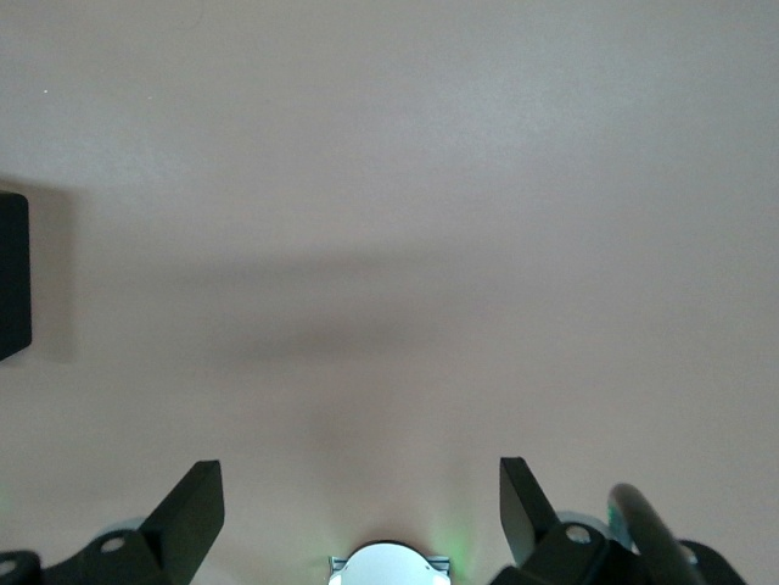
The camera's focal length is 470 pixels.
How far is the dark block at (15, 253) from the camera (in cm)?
65.4
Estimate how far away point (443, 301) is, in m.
0.618
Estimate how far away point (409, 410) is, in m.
0.661
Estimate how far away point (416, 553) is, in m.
0.713
